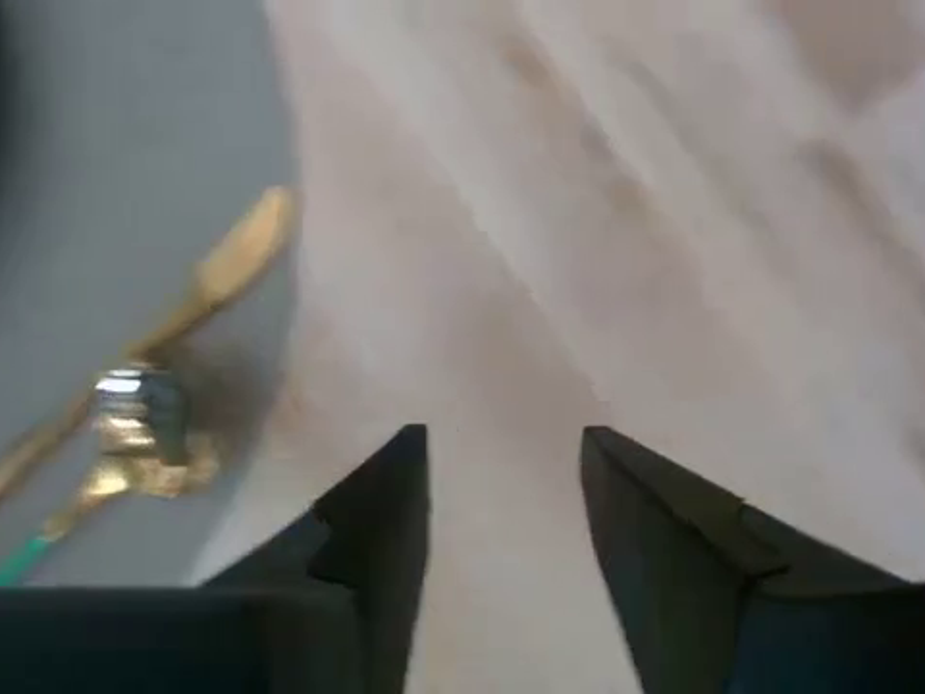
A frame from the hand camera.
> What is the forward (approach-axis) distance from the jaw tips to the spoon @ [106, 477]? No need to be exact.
Approx. 8 centimeters
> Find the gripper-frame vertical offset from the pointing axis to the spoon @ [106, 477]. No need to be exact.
6 centimeters down
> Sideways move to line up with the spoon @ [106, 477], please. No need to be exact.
13 centimeters to the left
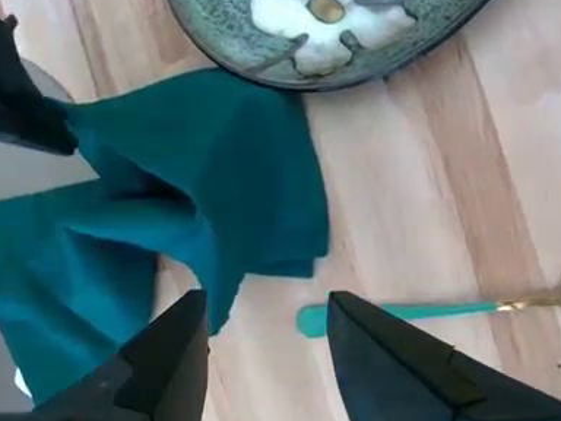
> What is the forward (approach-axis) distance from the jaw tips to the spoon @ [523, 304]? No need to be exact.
Approx. 12 centimeters
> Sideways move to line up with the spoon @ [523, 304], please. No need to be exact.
14 centimeters to the right
